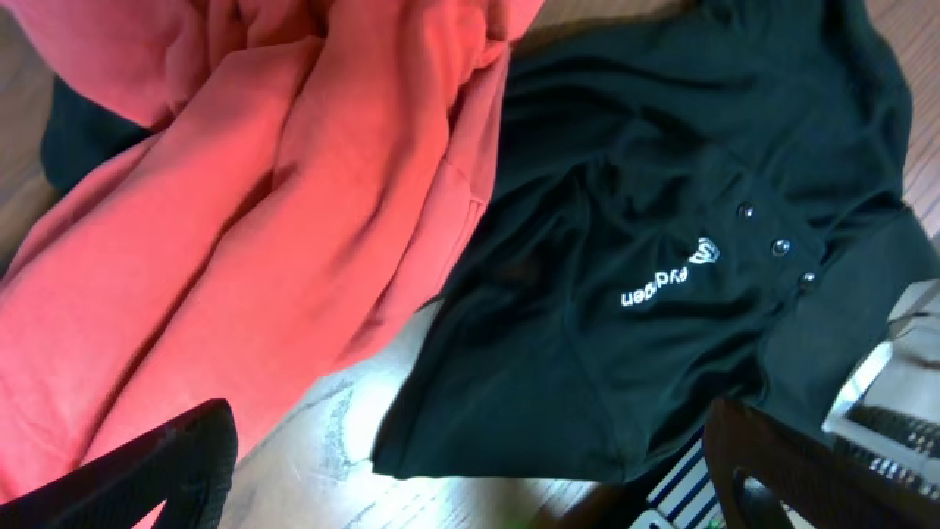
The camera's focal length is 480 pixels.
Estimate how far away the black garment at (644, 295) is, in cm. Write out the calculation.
Real size ≈ 28.5 cm
Edge pixels: (597, 31), (672, 452)
Size in pixels = sqrt((672 - 597)^2 + (452 - 31)^2) = 428 px
Depth = focal length * real size / size in pixels = 480 * 28.5 / 428 = 32.0 cm
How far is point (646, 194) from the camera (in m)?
0.294
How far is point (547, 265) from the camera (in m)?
0.302
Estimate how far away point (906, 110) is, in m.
0.318
